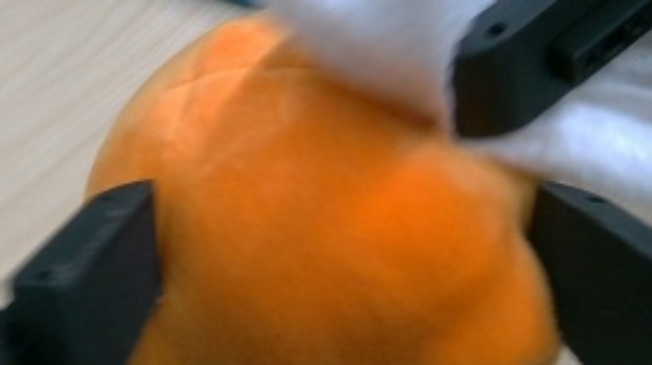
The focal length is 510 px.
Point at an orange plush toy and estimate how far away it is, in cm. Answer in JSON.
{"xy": [354, 307], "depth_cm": 7.7}
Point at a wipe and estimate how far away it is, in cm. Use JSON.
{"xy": [377, 8], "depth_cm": 8.1}
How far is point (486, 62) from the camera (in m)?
0.080
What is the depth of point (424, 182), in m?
0.090
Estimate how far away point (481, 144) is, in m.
0.095
